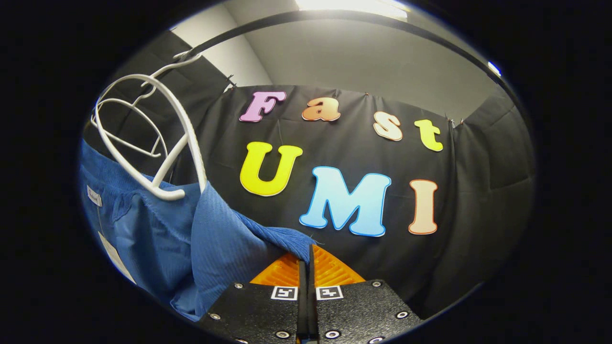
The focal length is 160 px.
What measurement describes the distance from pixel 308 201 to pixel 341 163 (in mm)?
249

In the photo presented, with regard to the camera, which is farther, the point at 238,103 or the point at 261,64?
the point at 261,64

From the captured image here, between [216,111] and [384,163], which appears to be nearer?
[384,163]

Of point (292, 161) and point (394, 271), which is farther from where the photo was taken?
point (292, 161)

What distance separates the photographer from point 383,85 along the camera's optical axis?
73.45 inches

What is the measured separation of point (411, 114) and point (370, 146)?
478 mm

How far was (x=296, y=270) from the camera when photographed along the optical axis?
9.3 centimetres

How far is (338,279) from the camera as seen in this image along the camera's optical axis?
7.6cm

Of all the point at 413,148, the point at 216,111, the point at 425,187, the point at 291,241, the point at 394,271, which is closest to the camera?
the point at 291,241

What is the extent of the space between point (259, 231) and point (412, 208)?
0.67 meters

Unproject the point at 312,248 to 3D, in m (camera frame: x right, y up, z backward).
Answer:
(0.006, -0.075, -0.126)

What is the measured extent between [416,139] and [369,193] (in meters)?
0.49

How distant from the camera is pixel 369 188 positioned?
0.61m

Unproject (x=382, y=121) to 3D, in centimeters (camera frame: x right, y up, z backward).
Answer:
(43.7, 35.9, -75.7)

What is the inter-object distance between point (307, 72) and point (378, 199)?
260.2cm

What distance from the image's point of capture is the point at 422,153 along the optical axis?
0.65m

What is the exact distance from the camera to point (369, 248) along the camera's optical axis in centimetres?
51.3

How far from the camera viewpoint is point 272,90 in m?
1.00

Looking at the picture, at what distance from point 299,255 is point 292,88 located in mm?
1221

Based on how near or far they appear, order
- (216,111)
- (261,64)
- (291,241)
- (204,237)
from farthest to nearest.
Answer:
(261,64)
(216,111)
(291,241)
(204,237)

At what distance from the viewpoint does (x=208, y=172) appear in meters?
0.77

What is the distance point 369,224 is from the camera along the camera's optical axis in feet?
1.81

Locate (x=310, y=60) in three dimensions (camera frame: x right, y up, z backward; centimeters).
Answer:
(5.3, 204.9, -175.9)
